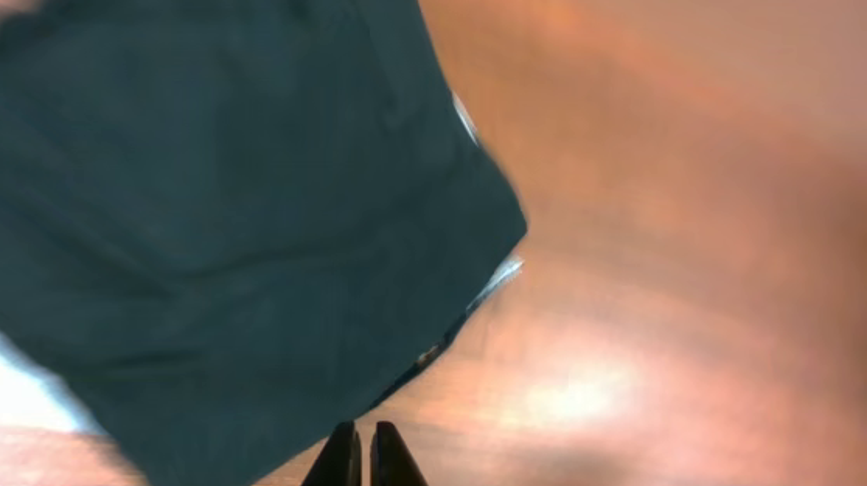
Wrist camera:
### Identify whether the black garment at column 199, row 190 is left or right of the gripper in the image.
left

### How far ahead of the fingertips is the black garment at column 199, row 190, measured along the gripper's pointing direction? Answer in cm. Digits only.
22.6

